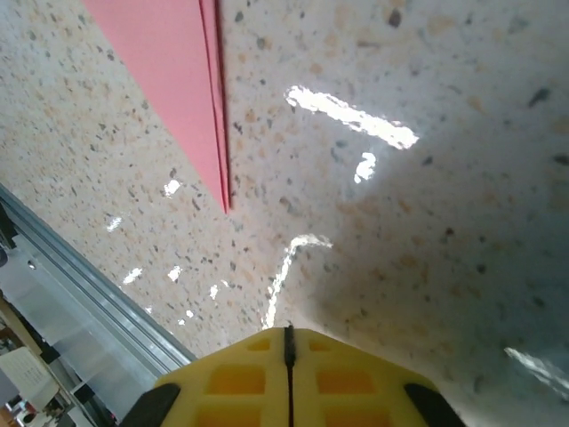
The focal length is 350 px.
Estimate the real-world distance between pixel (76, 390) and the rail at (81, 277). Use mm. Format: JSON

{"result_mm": 539}

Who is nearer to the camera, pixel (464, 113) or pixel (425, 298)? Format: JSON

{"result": "pixel (464, 113)"}

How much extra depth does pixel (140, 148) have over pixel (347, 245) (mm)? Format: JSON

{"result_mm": 33}

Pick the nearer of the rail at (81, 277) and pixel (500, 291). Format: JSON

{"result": "pixel (500, 291)"}

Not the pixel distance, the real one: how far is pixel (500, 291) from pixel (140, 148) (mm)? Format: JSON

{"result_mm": 104}

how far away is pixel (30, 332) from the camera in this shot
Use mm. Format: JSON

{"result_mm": 1391}

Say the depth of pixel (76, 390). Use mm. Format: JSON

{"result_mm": 637}

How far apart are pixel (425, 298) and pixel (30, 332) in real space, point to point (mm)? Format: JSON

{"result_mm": 1750}

